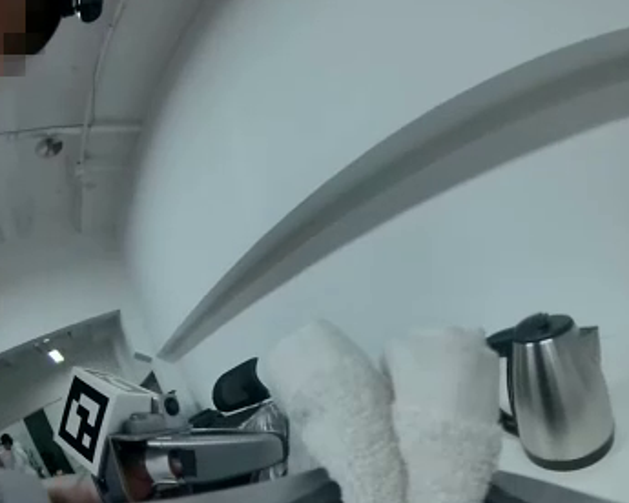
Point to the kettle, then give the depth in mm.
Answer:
(560, 387), 215 mm

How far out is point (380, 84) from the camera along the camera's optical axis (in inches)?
27.94

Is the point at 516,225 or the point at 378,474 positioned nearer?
the point at 378,474

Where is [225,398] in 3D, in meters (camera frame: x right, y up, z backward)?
(-0.408, -0.584, -1.094)

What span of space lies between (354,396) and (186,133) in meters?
1.828

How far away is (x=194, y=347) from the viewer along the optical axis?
8.009 feet

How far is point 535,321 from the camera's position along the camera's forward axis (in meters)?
0.277

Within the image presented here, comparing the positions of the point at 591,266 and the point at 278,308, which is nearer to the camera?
the point at 591,266

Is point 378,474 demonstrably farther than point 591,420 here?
No

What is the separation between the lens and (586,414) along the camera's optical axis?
0.612ft

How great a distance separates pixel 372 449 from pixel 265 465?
0.558ft

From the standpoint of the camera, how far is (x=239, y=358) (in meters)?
1.825

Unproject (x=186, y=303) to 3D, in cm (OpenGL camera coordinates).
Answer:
(-85.9, -30.9, -187.7)

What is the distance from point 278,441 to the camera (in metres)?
0.187

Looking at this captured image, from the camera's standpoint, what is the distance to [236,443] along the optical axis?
0.594ft

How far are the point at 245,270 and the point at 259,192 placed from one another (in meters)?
0.487

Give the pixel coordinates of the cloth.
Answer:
(398, 421)

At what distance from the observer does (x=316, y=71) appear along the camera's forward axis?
0.873 meters

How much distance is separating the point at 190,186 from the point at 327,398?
1.709 m
